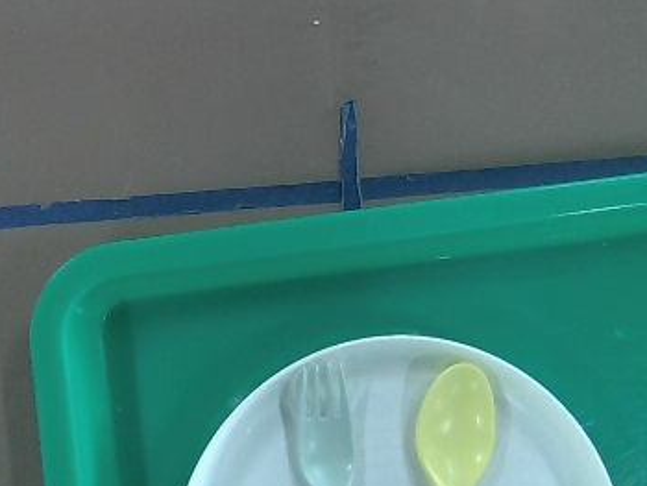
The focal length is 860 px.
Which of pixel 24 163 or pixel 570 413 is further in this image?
pixel 570 413

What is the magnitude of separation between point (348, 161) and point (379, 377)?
0.095 meters

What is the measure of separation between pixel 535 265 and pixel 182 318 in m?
0.158

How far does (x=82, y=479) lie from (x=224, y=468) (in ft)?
0.192

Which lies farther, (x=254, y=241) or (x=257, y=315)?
(x=257, y=315)

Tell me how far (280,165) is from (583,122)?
0.139 meters

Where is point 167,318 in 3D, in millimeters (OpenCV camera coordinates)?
(-68, 33, 370)

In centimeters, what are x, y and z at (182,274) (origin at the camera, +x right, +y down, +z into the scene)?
(-5.8, 1.3, 35.0)

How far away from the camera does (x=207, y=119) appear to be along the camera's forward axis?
376 mm

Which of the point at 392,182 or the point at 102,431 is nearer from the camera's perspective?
the point at 102,431

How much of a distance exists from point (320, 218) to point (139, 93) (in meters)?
0.101

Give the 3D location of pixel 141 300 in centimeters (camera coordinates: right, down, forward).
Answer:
(-7.8, 2.5, 36.6)

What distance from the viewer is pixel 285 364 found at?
1.236ft

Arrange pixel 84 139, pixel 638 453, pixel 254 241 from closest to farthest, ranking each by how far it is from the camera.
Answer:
1. pixel 254 241
2. pixel 84 139
3. pixel 638 453

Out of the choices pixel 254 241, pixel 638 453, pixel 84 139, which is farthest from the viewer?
pixel 638 453

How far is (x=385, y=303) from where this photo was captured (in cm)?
38.3

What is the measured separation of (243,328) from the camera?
37.5 cm

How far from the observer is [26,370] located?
0.364 m

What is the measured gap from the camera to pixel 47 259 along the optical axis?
36.6 cm

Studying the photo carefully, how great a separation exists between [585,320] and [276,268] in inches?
5.54

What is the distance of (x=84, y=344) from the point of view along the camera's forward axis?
1.141 ft

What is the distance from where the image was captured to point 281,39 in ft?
1.251

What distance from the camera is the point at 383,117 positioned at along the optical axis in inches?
15.22
